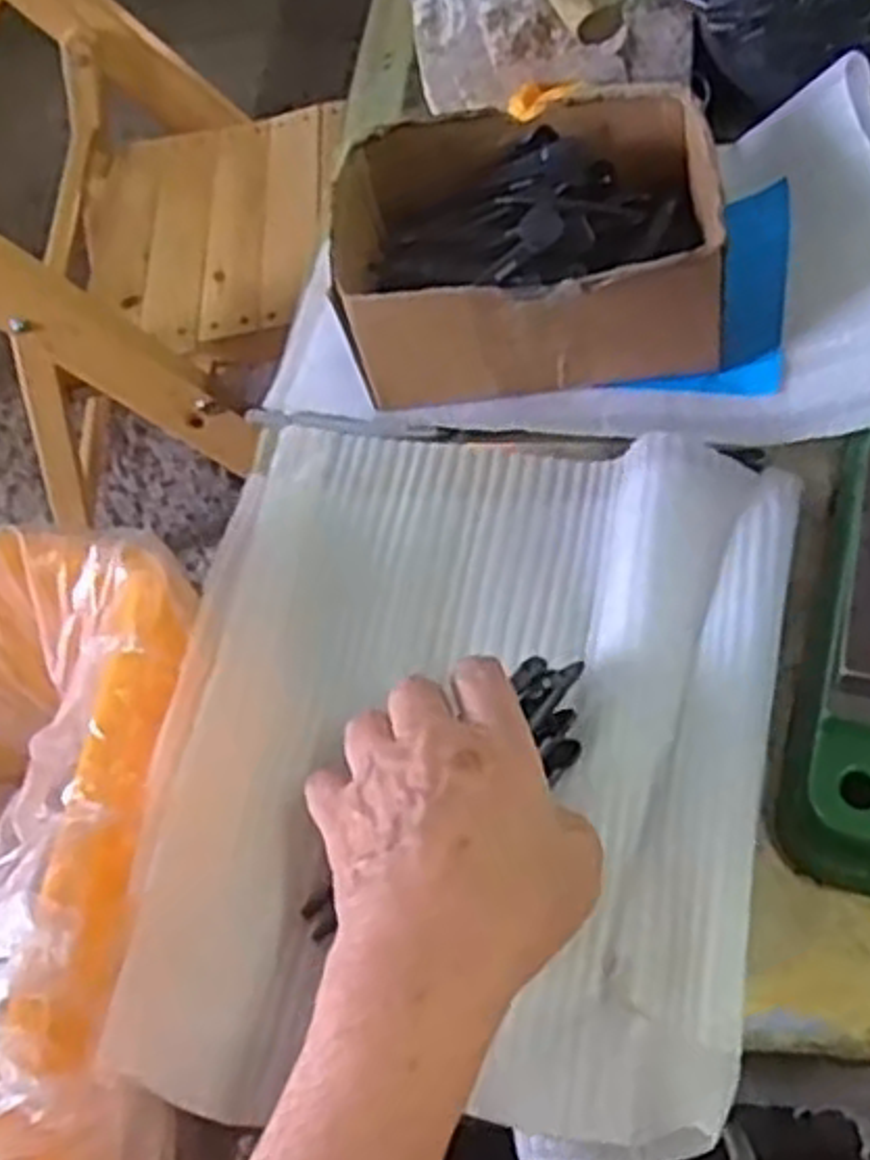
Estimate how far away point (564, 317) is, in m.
0.495
